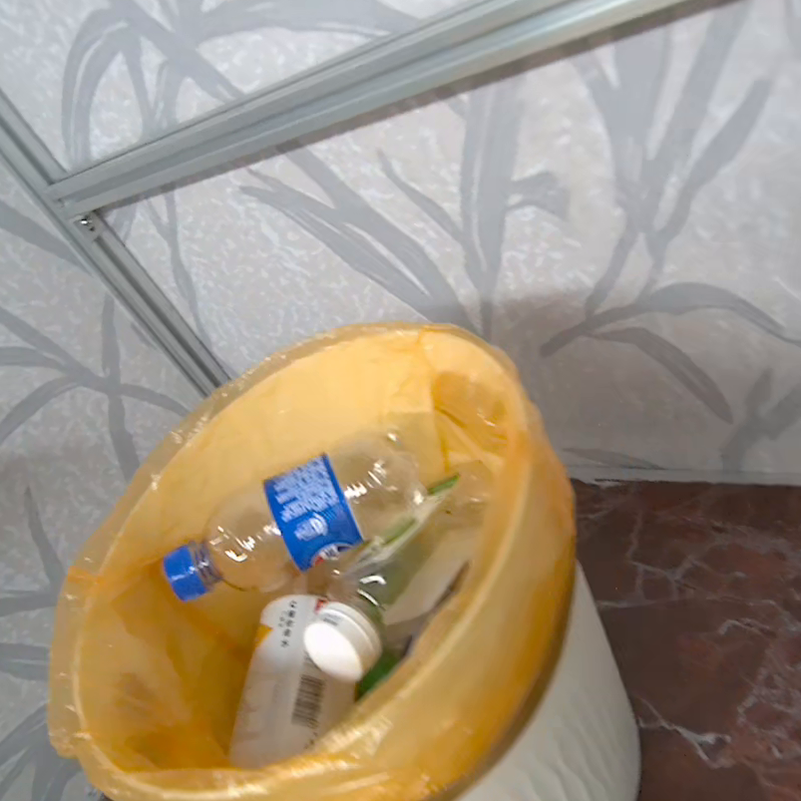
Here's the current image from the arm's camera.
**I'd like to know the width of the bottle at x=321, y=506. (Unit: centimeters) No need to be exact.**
6 centimeters

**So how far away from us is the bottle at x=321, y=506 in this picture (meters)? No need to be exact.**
0.42 meters

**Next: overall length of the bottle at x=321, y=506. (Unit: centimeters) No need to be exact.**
18 centimeters

